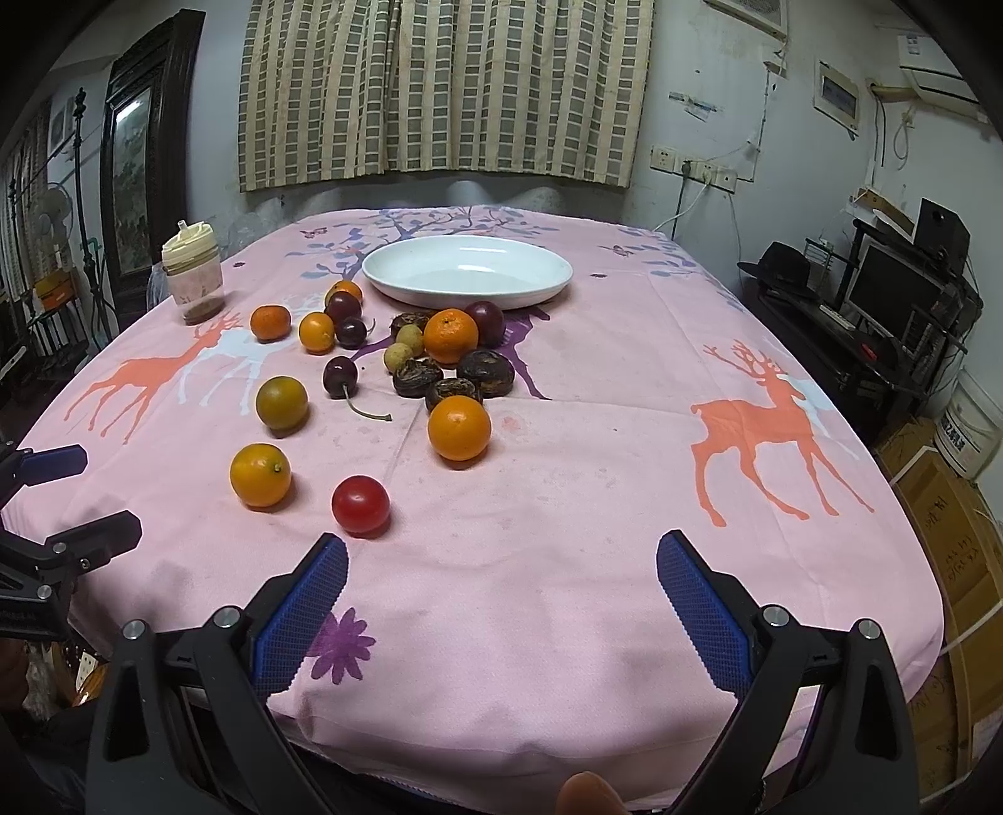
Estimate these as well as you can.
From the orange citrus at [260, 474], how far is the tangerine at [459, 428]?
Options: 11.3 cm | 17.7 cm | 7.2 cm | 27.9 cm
11.3 cm
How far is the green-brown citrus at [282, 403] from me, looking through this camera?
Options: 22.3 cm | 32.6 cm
22.3 cm
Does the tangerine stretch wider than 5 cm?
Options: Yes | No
No
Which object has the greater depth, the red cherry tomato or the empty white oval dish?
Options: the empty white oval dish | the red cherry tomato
the empty white oval dish
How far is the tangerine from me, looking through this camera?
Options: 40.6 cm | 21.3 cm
21.3 cm
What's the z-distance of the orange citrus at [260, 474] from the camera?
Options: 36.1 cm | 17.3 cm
17.3 cm
